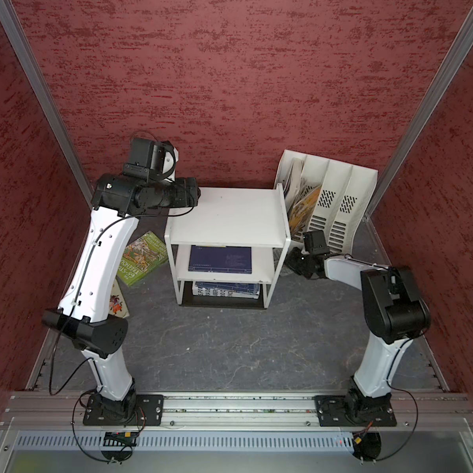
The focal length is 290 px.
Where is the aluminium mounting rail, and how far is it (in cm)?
(180, 410), 76.7 cm
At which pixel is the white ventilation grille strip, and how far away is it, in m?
(93, 441), 0.715 m
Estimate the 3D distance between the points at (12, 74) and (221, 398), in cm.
105.4
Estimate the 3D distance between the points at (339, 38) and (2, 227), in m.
1.024
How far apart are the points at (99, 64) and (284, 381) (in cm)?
105.2
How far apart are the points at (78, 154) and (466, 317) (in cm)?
133.7
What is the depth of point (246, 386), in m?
0.796
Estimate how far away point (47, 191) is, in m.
0.927
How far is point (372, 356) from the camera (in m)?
0.600
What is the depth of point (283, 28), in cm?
75.8
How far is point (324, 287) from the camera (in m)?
0.998
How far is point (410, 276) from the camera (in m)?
0.550
